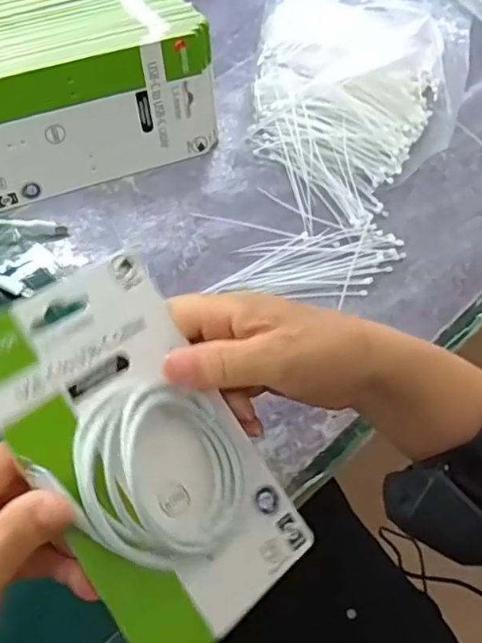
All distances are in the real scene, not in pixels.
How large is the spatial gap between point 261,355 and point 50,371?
9.9cm

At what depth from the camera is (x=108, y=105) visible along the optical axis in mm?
430

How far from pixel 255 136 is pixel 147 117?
3.75 inches

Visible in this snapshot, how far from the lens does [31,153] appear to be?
1.424 ft

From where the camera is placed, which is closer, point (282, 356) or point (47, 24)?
point (282, 356)

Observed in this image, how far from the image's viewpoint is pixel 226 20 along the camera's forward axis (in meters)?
0.557

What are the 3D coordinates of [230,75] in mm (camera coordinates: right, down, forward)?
(-9, -222, 528)

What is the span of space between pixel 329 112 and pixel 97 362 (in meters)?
0.312

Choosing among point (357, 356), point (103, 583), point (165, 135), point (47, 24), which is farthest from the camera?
point (165, 135)

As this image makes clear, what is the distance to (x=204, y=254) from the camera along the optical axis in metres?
0.456

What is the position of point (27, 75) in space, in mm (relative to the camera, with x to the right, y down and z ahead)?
(-147, -169, 399)

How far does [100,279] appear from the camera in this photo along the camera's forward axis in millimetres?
295

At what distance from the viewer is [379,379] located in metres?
0.303

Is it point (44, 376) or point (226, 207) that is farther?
point (226, 207)

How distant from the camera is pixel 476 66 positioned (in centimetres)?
54.2

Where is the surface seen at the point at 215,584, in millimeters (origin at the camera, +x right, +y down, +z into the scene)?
(-12, 124, 286)

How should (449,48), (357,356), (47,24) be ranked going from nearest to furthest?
(357,356) → (47,24) → (449,48)

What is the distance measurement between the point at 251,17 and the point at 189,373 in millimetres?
414

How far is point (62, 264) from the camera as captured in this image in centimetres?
44.0

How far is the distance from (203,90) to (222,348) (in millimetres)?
259

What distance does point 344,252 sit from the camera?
0.460 meters

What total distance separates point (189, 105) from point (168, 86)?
2.5 cm

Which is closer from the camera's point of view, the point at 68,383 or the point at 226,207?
the point at 68,383
